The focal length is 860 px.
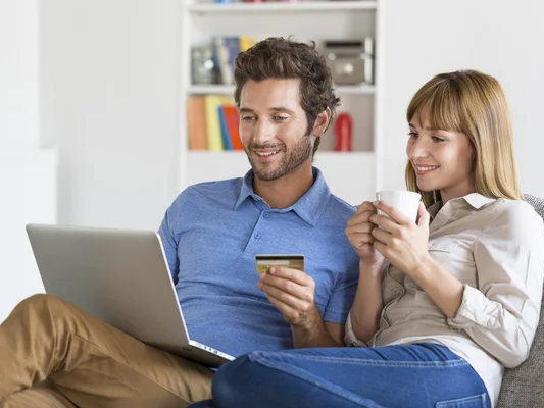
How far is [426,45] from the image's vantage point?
4.25 metres

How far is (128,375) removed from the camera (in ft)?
5.74

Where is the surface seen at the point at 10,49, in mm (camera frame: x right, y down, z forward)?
(-1296, -767, 4288)

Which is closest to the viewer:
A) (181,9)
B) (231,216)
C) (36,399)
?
(36,399)

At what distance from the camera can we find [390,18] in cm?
429

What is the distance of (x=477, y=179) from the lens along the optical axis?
1952mm

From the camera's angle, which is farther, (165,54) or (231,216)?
(165,54)

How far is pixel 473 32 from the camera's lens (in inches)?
166

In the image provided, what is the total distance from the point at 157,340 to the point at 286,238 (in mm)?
476

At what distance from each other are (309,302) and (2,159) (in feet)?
7.37

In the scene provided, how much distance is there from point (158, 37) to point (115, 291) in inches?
115

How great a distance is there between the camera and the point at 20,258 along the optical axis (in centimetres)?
376

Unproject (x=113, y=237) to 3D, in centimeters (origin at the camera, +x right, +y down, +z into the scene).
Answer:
(-31, 7, 170)

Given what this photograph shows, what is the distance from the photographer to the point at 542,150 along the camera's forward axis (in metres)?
4.17

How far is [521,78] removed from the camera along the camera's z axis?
4182mm

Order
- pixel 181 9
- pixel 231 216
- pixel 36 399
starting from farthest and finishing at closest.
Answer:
pixel 181 9 → pixel 231 216 → pixel 36 399

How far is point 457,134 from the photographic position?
1.96m

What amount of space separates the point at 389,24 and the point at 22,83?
190 centimetres

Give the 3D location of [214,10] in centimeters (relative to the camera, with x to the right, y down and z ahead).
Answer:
(-30, -101, 448)

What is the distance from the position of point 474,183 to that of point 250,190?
57 centimetres

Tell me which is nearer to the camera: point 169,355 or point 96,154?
point 169,355

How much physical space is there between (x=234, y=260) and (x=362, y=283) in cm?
35
